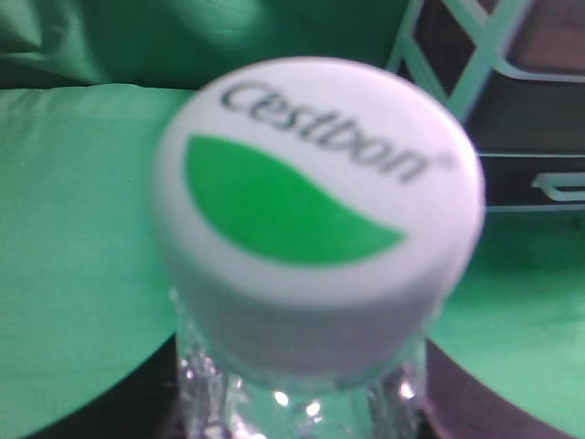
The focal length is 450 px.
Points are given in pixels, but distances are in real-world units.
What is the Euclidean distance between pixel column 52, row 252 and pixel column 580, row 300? 54.0 cm
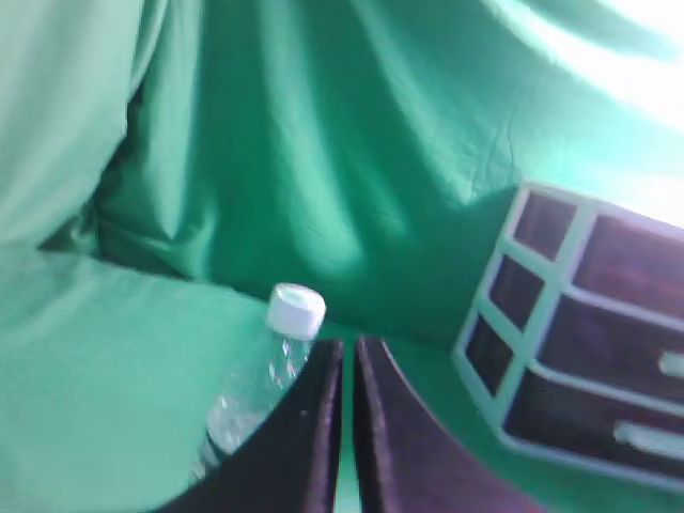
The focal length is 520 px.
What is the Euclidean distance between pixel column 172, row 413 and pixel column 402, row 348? 39.3 cm
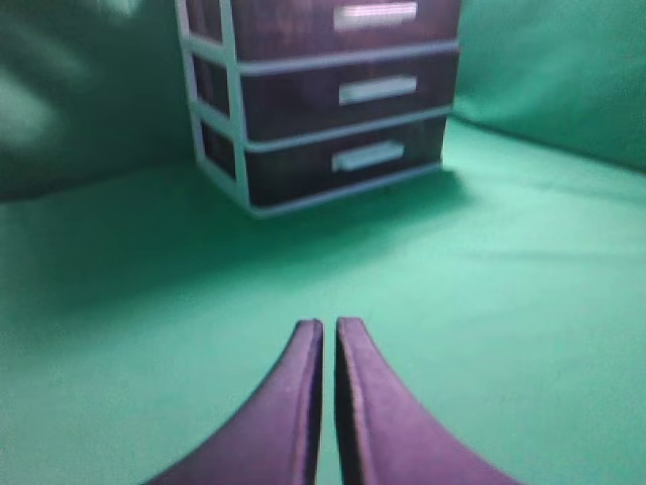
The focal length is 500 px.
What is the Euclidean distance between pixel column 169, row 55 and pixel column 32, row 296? 40.5 cm
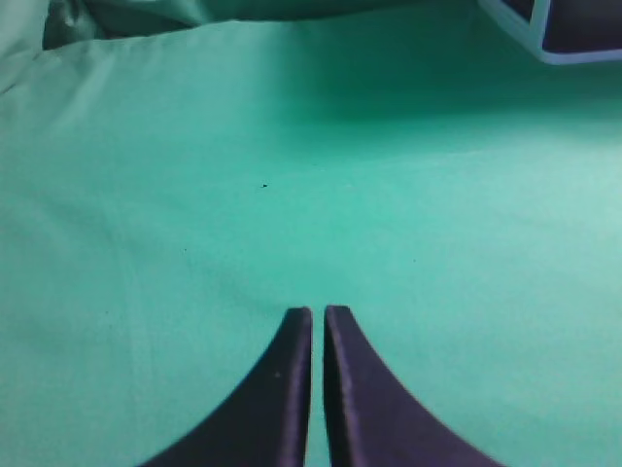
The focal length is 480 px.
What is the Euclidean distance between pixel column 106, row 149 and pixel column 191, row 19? 32.1 cm
